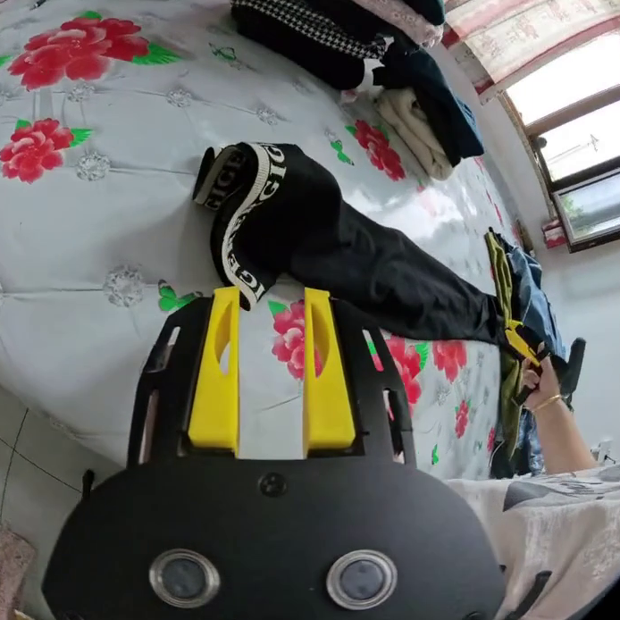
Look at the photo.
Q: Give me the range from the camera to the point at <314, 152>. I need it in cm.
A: 38.3 cm
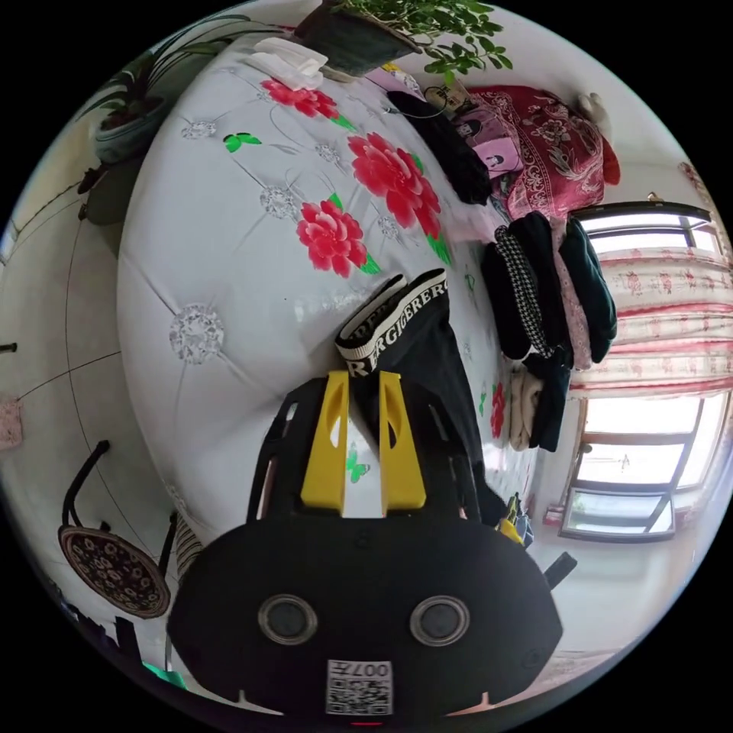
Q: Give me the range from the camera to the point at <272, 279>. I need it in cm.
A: 16.8 cm
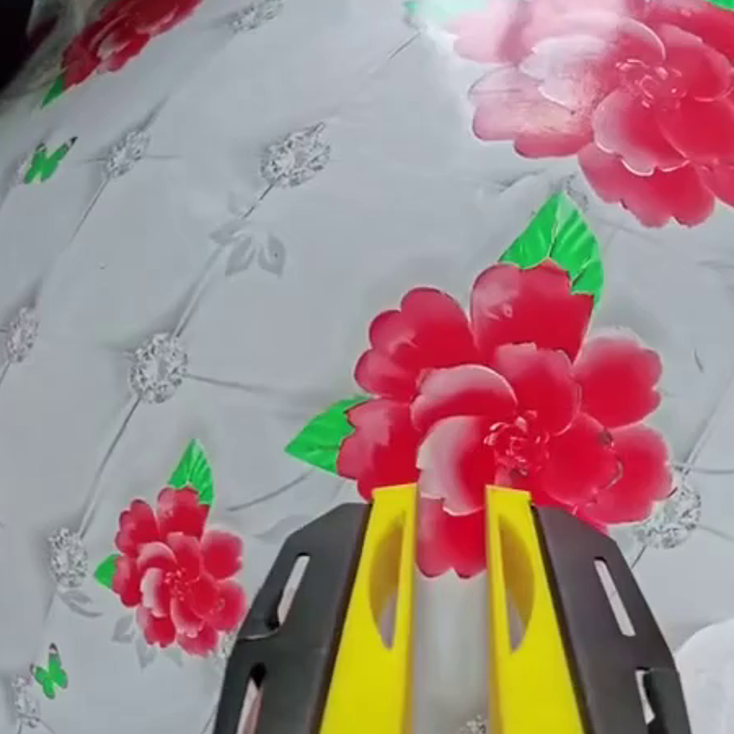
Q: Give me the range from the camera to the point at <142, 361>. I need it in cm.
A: 30.4 cm
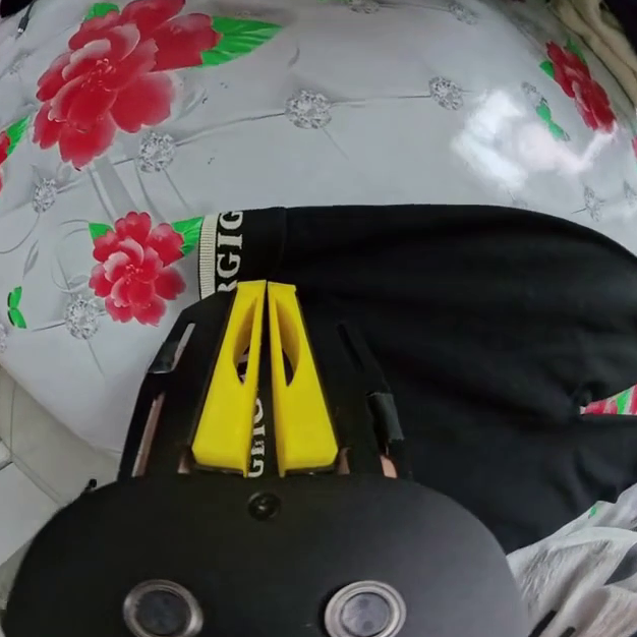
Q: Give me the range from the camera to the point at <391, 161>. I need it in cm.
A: 22.4 cm
